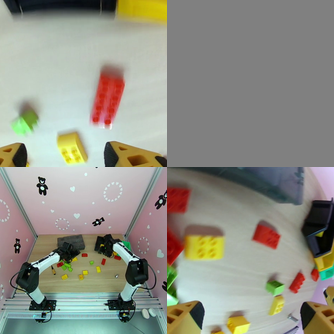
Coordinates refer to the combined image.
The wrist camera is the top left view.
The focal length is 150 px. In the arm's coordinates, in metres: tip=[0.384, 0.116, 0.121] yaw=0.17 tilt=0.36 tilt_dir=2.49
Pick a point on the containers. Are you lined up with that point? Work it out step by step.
Containers: at (58, 4)
Spot straight below the gripper: (85, 95)
Error right in the picture ≈ -0.026 m
Error up in the picture ≈ 0.110 m
Picture right, in the arm's axes = (cos(yaw), sin(yaw)) = (cos(0.17), sin(0.17)) = (0.986, 0.169)
Picture up, in the arm's axes = (-sin(yaw), cos(yaw)) = (-0.169, 0.986)
Move = error right * picture right + error up * picture up = -0.026 * (0.986, 0.169) + 0.110 * (-0.169, 0.986) = (-0.044, 0.104) m
New position = tip + move = (0.384, 0.116) + (-0.044, 0.104) = (0.340, 0.220) m
Length of the move = sqrt((-0.044)^2 + 0.104^2) = 0.113 m
Lined up (within 0.02 m)? 0.113 >= 0.02, so no
